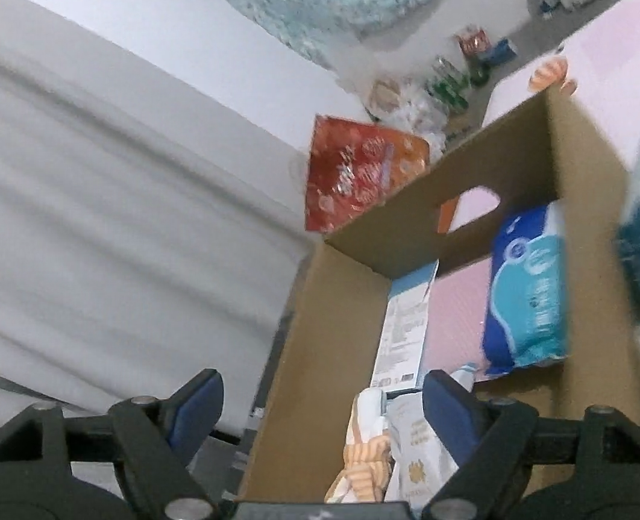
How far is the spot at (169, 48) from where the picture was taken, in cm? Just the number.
139.6
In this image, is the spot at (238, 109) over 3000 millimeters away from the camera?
nope
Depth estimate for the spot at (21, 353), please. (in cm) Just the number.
111.2
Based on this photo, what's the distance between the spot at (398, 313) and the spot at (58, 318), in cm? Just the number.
116.5
